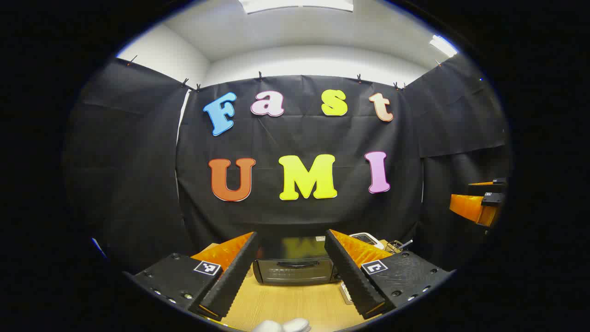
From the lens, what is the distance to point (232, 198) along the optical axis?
0.86 meters

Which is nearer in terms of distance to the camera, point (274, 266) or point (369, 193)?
point (274, 266)

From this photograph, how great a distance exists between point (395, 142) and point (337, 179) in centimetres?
53.5

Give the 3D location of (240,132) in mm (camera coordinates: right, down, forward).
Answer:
(-351, -281, 913)

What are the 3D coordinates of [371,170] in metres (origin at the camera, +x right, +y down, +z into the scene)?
(0.505, 0.009, 0.853)

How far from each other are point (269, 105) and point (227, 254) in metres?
1.04

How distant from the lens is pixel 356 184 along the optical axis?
878 mm

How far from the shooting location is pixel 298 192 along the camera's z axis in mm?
887

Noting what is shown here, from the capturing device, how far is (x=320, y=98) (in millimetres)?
947

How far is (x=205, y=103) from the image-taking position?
0.92 m

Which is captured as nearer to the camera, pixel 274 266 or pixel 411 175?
pixel 274 266

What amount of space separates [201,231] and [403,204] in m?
1.47

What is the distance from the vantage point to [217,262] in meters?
0.07

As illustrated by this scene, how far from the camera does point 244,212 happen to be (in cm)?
85.6

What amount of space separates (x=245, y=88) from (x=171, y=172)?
89.1cm

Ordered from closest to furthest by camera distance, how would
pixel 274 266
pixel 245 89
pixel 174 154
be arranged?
pixel 274 266, pixel 174 154, pixel 245 89

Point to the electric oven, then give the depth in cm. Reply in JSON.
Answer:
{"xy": [295, 267], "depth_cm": 40.4}

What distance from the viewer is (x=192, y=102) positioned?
90.5 centimetres
